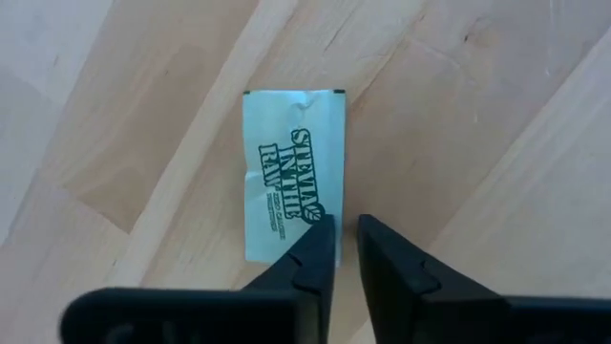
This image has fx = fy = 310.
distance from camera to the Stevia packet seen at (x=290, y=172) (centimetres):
10.2
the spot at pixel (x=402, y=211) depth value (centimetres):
10.5
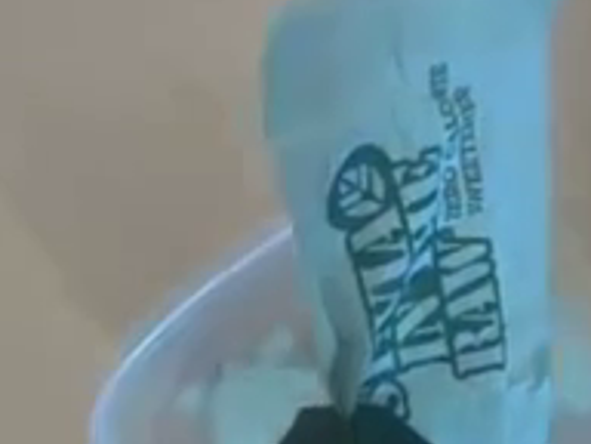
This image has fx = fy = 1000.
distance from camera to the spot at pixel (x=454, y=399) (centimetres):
10.6
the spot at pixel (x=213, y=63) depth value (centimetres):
22.7
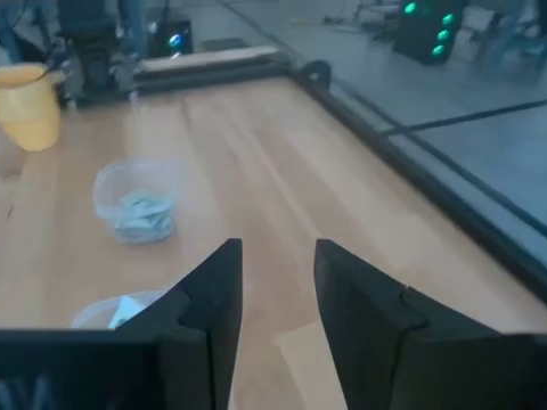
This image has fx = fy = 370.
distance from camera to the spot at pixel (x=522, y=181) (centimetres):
210.4
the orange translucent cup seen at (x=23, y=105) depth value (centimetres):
46.2
